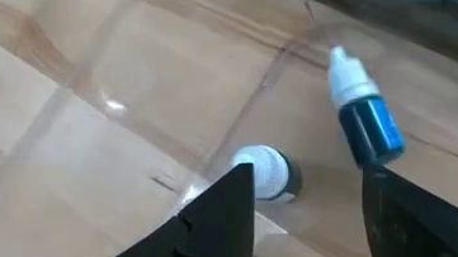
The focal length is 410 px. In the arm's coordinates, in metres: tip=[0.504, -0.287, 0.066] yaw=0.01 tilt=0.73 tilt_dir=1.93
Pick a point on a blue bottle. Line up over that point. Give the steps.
Blue bottle: pixel (366, 117)
Where the gripper would land: (340, 200)
Offset right in the picture ~ 0.013 m
Offset up in the picture ~ 0.026 m
Picture right, in the arm's axes = (cos(yaw), sin(yaw)) = (cos(0.01), sin(0.01)) = (1.000, 0.010)
Picture up, in the arm's axes = (-sin(yaw), cos(yaw)) = (-0.010, 1.000)
Move = offset right * picture right + offset up * picture up = 0.013 * (1.000, 0.010) + 0.026 * (-0.010, 1.000) = (0.013, 0.026) m
Target = tip + move = (0.504, -0.287) + (0.013, 0.026) = (0.517, -0.261) m
Length of the move = sqrt(0.013**2 + 0.026**2) = 0.029 m
Already lined up (within 0.02 m)? 0.029 >= 0.02, so no
